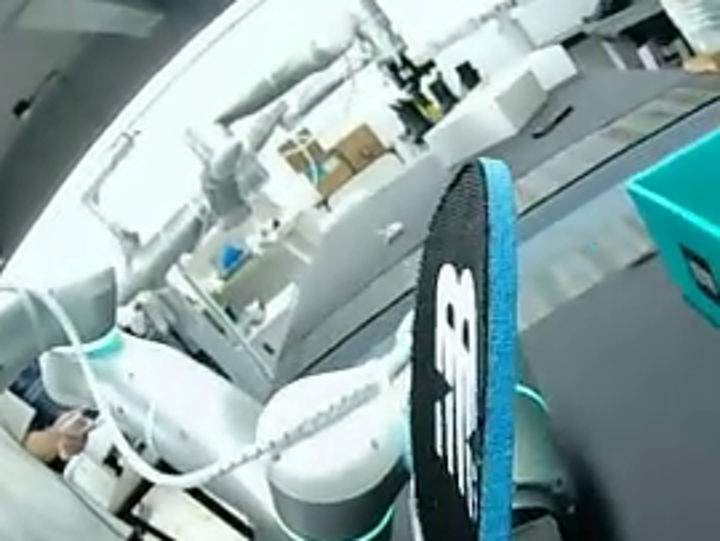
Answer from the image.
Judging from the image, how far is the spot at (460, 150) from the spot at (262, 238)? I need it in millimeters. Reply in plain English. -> The spot at (460, 150) and the spot at (262, 238) are 2999 mm apart.
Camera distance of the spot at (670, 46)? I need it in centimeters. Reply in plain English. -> In camera coordinates, the spot at (670, 46) has a depth of 265.7 cm.
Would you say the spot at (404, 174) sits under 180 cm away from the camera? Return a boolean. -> False
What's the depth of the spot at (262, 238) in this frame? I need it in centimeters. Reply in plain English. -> Measured from the camera, the spot at (262, 238) is 462.7 cm away.
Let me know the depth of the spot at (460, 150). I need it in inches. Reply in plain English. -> From where the picture was taken, the spot at (460, 150) is about 72.8 in away.
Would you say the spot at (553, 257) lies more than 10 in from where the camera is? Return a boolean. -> True
